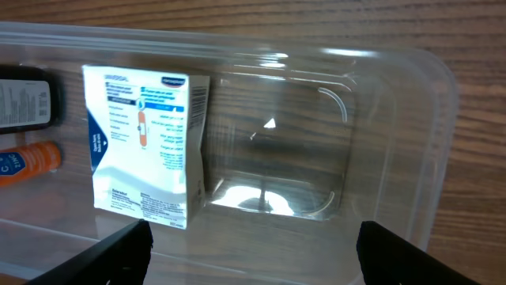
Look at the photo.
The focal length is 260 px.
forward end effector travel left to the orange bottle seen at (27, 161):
11.3 cm
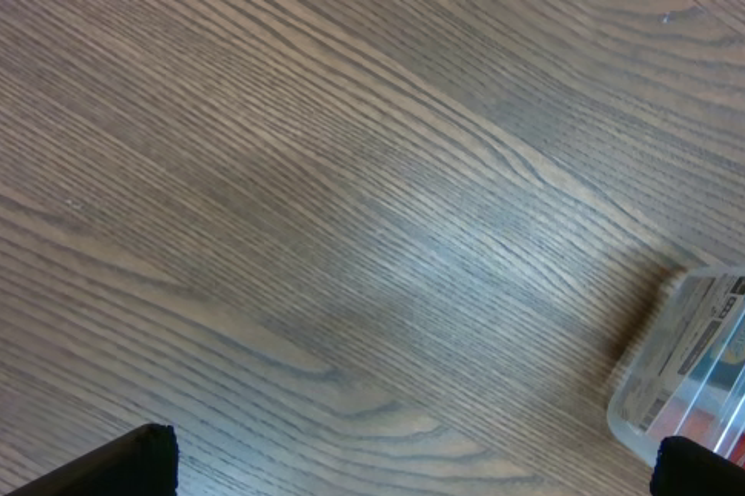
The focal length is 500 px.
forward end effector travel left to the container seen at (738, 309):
12.4 cm
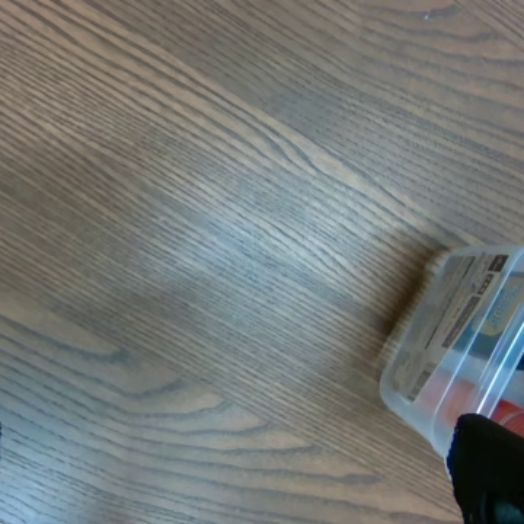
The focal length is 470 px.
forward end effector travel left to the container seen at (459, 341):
12.0 cm
